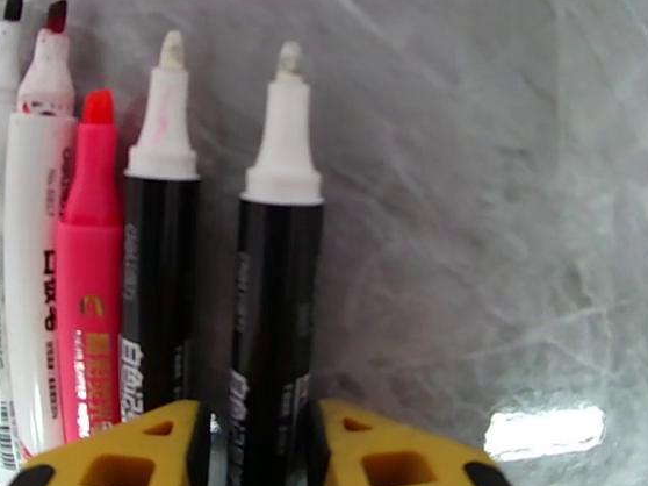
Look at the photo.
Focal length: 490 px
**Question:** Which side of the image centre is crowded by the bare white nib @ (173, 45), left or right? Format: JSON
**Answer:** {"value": "left"}

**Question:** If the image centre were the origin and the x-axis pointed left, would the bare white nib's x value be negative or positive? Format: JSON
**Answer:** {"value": "positive"}

